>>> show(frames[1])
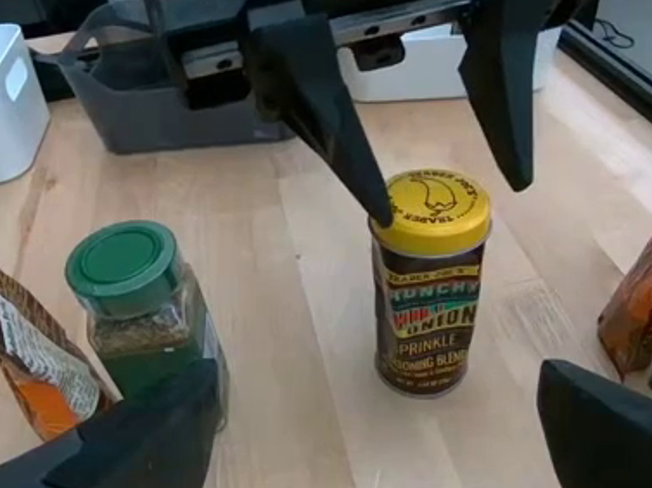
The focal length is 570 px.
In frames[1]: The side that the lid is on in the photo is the right.
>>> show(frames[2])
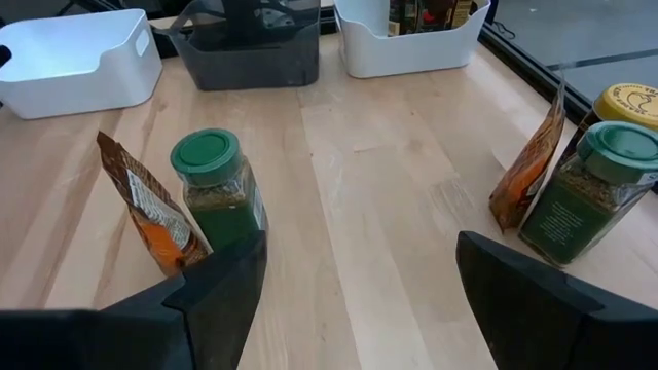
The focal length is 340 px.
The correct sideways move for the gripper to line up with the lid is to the right.
